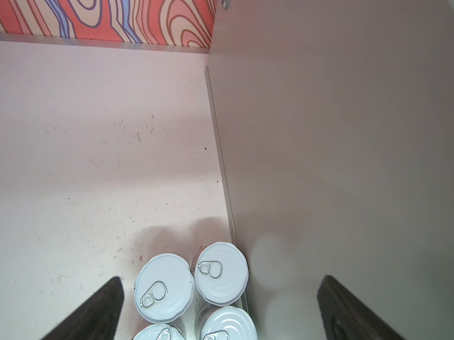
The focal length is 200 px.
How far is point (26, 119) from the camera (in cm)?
34.7
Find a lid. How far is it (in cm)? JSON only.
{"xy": [165, 281], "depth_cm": 25.9}
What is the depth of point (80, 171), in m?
0.337
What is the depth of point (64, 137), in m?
0.350
